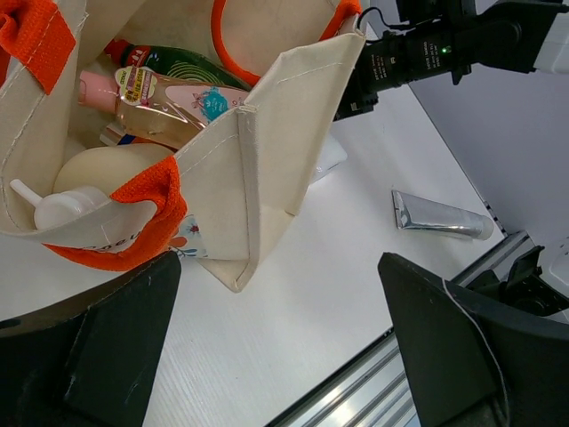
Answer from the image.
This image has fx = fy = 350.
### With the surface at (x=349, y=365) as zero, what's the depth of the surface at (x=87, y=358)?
-35.1 cm

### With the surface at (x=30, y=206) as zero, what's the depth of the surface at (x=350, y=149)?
39.3 cm

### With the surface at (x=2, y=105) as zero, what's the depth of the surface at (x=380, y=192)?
41.9 cm

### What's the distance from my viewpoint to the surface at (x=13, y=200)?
18.6 cm

